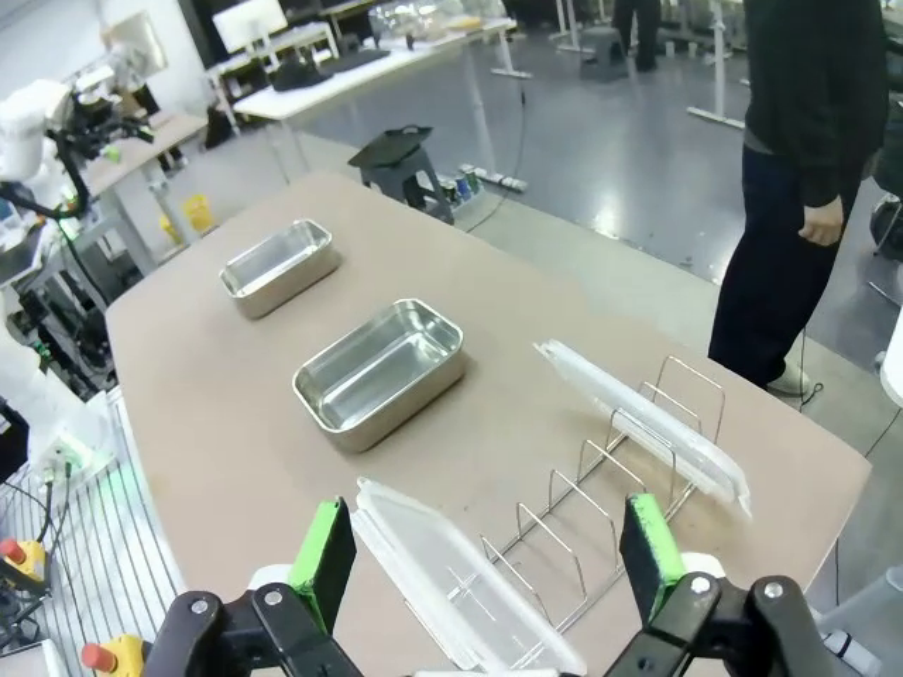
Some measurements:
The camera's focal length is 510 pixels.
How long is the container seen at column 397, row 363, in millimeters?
Lengthwise, the container seen at column 397, row 363 comes in at around 195 mm.

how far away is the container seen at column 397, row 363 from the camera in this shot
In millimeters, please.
The z-distance from the camera to the container seen at column 397, row 363 is 629 mm.

